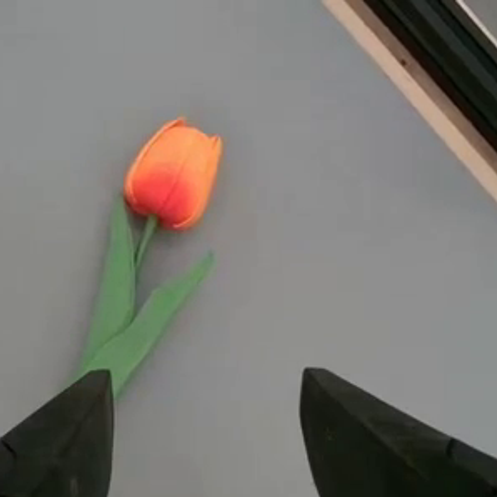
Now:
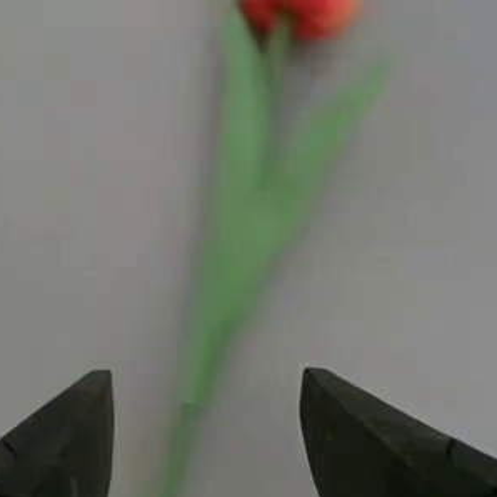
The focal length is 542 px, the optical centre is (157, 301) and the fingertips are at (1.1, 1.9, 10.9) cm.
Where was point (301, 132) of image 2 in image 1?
[158, 293]
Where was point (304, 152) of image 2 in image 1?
[159, 307]
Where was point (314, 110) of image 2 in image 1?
[169, 280]
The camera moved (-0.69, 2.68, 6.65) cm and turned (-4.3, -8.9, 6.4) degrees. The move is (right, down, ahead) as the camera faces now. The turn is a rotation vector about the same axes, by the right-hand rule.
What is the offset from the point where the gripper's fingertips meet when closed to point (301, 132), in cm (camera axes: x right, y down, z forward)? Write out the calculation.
Same point in image 1: (158, 293)
Lens distortion: small
With the camera's turn undone = (158, 293) rotated by (4.3, 8.9, -6.4) degrees = (240, 247)
Parallax in y = 247 - 132 = 115 px
Pixels from centre = 247 - 301 = -54 px
Depth = (focal length * move down - pixels from centre * move ahead) / parallax = (542 * 2.68 - (-54) * 6.65) / 115 = (1452.56 - (-359.1)) / 115 = 1811.66 / 115 = 15.8 cm
Right of the camera = (x - centre x) * depth / focal length = (301 - 157) * 15.8 / 542 = 4.2 cm
Down from the camera = (y - centre y) * depth / focal length = (132 - 301) * 15.8 / 542 = -4.9 cm
Offset = (right, down, depth) - fingertips = (4.2, -4.9, 15.8) - (1.1, 1.9, 10.9) = (3.1, -6.8, 4.9) cm
Would closing now pinch that exact spot? no
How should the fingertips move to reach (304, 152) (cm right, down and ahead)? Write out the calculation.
Same point in image 1: (159, 307)
Lens distortion: small
With the camera's turn undone = (159, 307) rotated by (4.3, 8.9, -6.4) degrees = (242, 261)
Parallax in y = 261 - 152 = 109 px
Pixels from centre = 261 - 301 = -40 px
Depth = (focal length * move down - pixels from centre * move ahead) / parallax = (542 * 2.68 - (-40) * 6.65) / 109 = (1452.56 - (-266)) / 109 = 1718.56 / 109 = 15.8 cm
Right of the camera = (x - centre x) * depth / focal length = (304 - 157) * 15.8 / 542 = 4.3 cm
Down from the camera = (y - centre y) * depth / focal length = (152 - 301) * 15.8 / 542 = -4.3 cm
Offset = (right, down, depth) - fingertips = (4.3, -4.3, 15.8) - (1.1, 1.9, 10.9) = (3.2, -6.2, 4.9) cm
Would closing now pinch that exact spot? no
